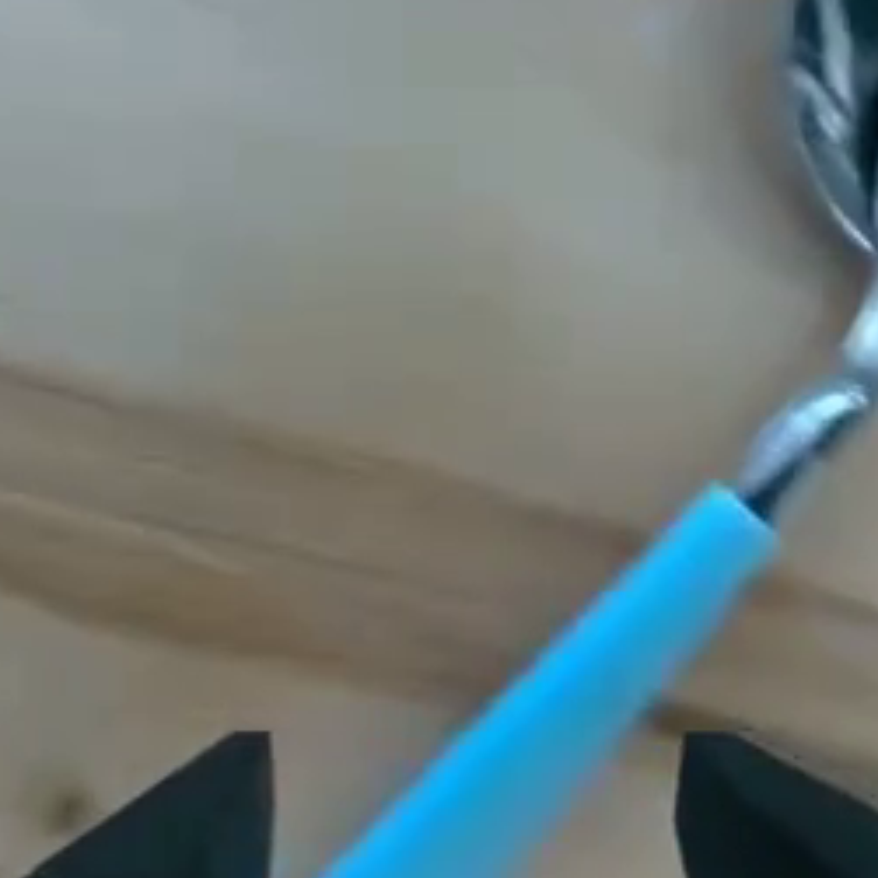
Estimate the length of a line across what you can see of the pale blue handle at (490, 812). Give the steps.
Actual size ≈ 1.5 cm
Endpoints: (435, 764), (533, 849)
Size in pixels = √((533 - 435)² + (849 - 764)²) = 130 px
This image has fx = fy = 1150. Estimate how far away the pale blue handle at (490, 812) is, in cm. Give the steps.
Distance from the camera = focal length · actual size / size in pixels = 1150 · 1.5 / 130 = 13.3 cm
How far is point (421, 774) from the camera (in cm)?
13.1
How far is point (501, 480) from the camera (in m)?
0.123
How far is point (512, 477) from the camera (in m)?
0.123
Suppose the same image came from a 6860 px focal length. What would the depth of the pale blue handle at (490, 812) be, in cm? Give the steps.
Distance from the camera = focal length · actual size / size in pixels = 6860 · 1.5 / 130 = 79.2 cm
